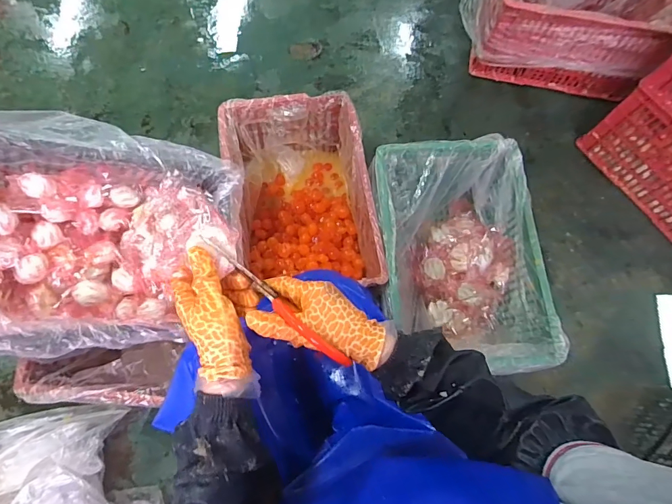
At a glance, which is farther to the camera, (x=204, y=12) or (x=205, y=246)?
(x=204, y=12)

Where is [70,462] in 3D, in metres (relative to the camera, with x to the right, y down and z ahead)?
(-0.533, 0.422, 0.764)

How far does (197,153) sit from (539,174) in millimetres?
925

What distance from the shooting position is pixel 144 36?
1182 mm

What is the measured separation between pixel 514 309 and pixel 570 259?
27.0 cm

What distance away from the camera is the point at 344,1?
121.8cm

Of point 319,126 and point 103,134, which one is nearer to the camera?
point 103,134

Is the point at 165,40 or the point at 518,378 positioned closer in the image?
the point at 518,378

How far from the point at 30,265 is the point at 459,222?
2.852 feet

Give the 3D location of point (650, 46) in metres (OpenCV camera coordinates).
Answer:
(0.696, -0.457, 0.918)

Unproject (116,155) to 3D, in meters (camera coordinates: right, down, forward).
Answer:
(-0.361, -0.158, 0.629)

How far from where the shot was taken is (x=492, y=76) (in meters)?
1.157

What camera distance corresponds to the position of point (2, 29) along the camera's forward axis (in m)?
1.165

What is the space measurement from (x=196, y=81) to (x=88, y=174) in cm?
62.4

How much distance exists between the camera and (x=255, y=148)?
95.1 centimetres

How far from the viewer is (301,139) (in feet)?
3.291

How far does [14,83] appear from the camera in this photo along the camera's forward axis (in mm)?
1116

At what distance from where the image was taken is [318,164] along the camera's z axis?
104.8 centimetres

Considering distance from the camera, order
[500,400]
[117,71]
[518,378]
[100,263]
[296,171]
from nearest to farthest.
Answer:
[500,400]
[100,263]
[518,378]
[296,171]
[117,71]

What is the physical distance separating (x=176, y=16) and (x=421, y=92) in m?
0.792

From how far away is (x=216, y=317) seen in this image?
0.383 meters

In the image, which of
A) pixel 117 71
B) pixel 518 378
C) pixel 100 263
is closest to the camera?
pixel 100 263

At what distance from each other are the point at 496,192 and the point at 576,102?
0.459 m
